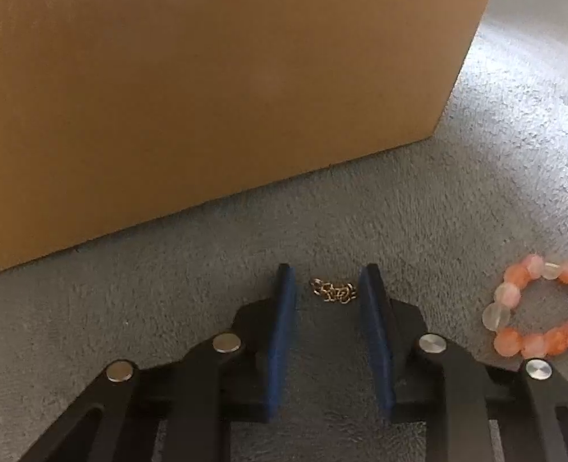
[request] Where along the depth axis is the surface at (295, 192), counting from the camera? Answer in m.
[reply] Looks like 0.116 m.
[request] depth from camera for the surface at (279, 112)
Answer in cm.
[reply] I'd estimate 9.2 cm.
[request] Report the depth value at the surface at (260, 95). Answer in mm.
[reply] The camera is 84 mm from the surface at (260, 95).
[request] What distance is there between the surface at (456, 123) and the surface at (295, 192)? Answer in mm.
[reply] Roughly 81 mm in a straight line.
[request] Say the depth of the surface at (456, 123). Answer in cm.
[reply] Depth: 13.5 cm.
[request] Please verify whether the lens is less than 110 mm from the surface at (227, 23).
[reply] Yes.
